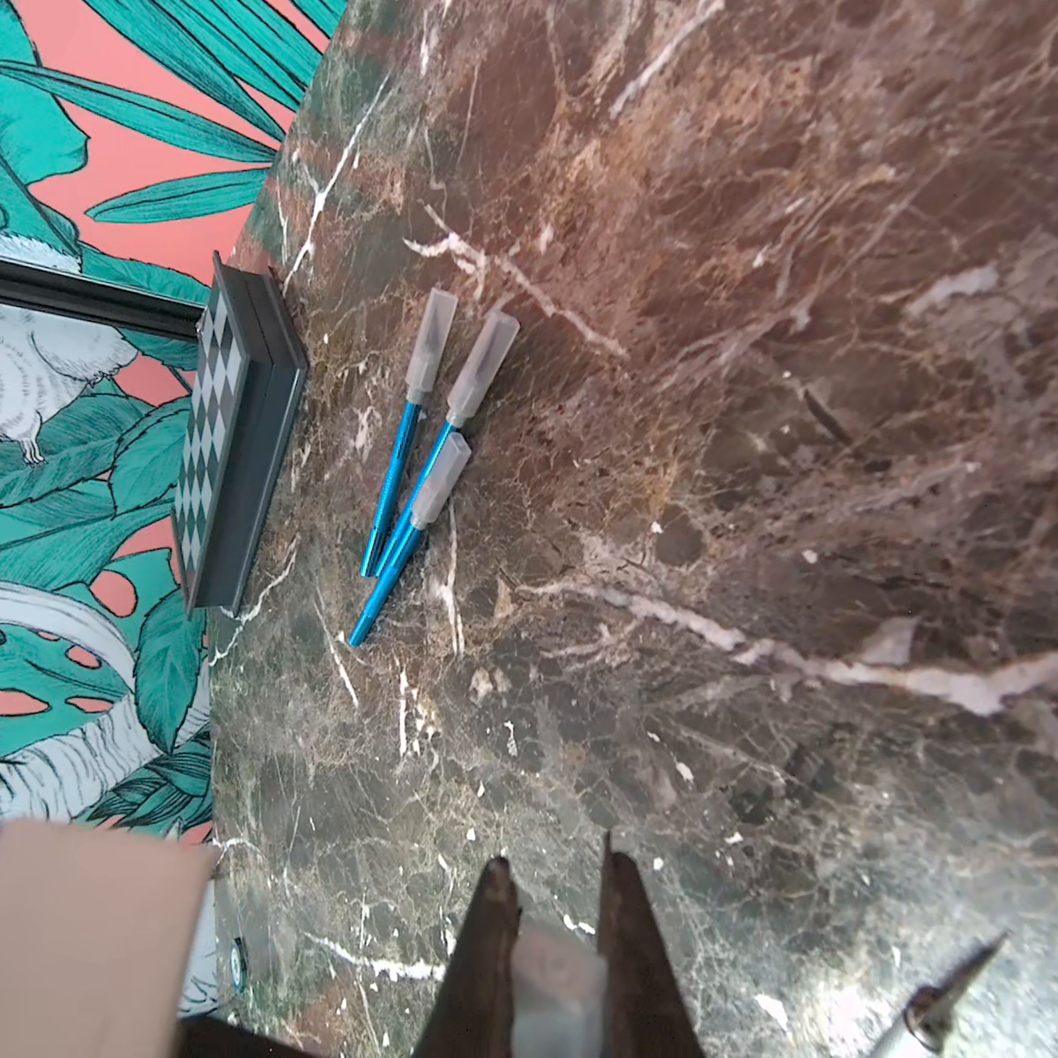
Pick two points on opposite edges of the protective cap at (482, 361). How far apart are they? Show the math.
Physical size ≈ 4.7 cm
Endpoints: (451, 424), (507, 315)
Size in the image = √((507 - 451)² + (424 - 315)²) = 123 px
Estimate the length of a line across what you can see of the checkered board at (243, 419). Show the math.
Physical size ≈ 25.3 cm
Endpoints: (218, 605), (263, 273)
Size in the image = √((263 - 218)² + (605 - 273)²) = 335 px
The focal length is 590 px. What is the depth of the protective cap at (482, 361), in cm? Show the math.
Depth = focal length × physical size / size in the image = 590 × 4.7 / 123 = 22.5 cm
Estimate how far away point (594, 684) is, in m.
0.194
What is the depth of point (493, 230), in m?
0.239
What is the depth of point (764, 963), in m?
0.149
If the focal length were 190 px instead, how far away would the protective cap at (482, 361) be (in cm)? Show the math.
Depth = focal length × physical size / size in the image = 190 × 4.7 / 123 = 7.3 cm
